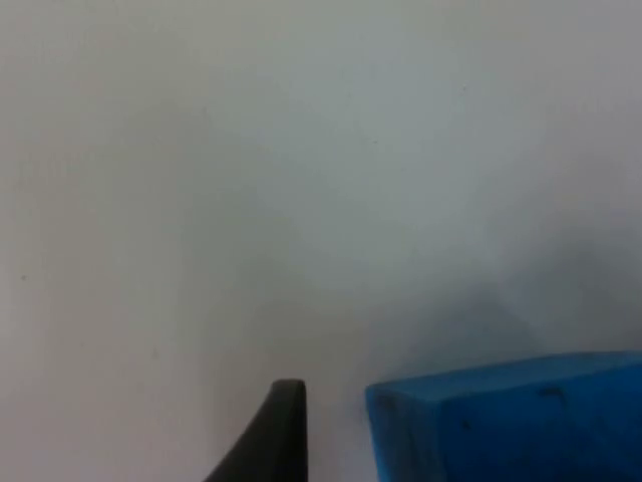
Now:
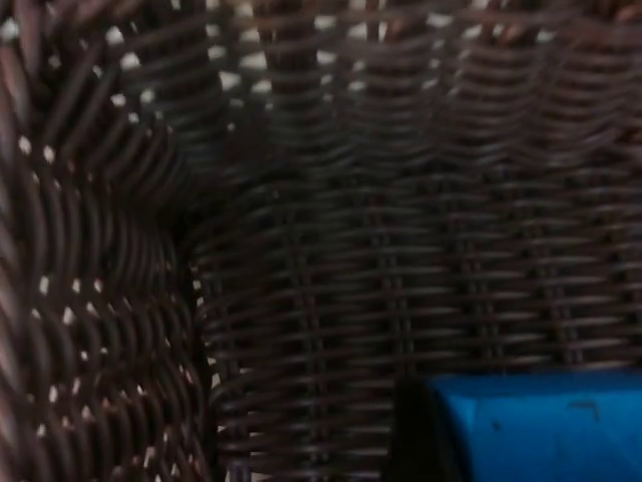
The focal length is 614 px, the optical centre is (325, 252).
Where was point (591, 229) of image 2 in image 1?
out of view
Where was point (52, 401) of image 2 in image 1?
out of view
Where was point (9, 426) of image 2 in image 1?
out of view
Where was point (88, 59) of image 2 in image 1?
out of view
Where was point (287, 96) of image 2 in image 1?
out of view
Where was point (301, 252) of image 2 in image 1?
out of view
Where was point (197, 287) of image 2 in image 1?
out of view
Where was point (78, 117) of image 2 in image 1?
out of view
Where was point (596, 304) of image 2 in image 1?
out of view
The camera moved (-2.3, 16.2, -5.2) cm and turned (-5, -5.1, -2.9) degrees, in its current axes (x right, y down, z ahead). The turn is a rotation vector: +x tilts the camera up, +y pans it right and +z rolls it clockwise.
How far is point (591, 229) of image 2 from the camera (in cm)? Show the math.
In image 1: out of view, so can't triangulate
Depth ≈ 16.6 cm
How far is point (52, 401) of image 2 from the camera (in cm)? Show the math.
In image 1: out of view, so can't triangulate
Depth ≈ 10.5 cm
